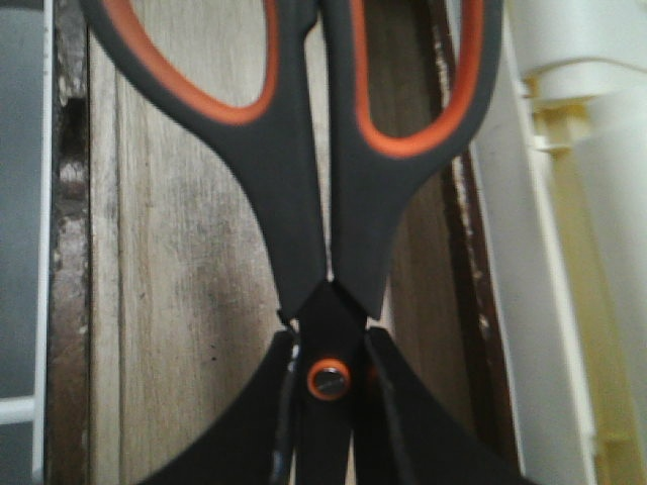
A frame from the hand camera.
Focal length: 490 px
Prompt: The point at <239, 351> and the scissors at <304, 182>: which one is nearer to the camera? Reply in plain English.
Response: Of the point at <239, 351> and the scissors at <304, 182>, the shallower in depth is the scissors at <304, 182>.

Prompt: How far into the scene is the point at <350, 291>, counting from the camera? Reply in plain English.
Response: The point at <350, 291> has a depth from the camera of 95 mm.

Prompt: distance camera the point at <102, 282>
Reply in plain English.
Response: The photo places the point at <102, 282> at a depth of 196 mm.

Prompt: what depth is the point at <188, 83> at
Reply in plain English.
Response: The photo places the point at <188, 83> at a depth of 80 mm.

